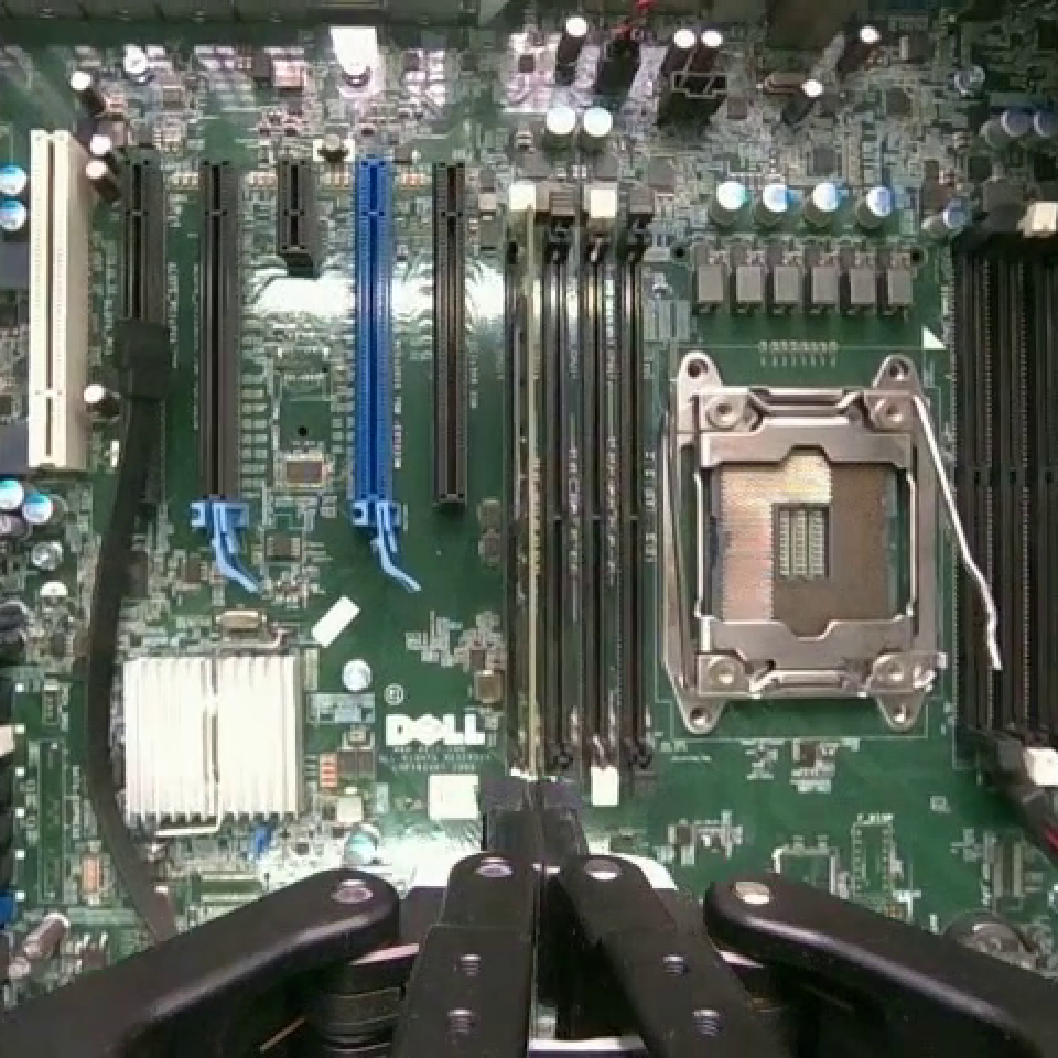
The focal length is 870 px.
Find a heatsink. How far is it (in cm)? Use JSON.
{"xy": [212, 739], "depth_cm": 22.5}
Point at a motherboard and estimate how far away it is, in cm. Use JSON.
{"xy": [329, 439], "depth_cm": 23.4}
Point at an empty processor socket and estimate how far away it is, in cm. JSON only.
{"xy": [801, 541], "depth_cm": 23.6}
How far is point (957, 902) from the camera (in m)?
0.239
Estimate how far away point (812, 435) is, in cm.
23.3
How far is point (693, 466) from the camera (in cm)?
23.4
